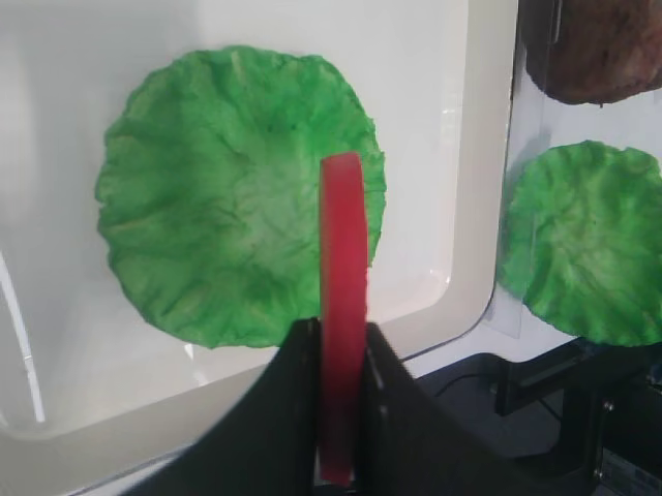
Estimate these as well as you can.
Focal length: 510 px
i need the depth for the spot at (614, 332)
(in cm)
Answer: 29.2
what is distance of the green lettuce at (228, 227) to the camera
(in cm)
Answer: 19.5
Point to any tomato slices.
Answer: No tomato slices in view
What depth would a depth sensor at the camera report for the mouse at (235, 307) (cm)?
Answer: No mouse in view
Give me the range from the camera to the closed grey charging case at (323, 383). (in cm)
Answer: No closed grey charging case in view
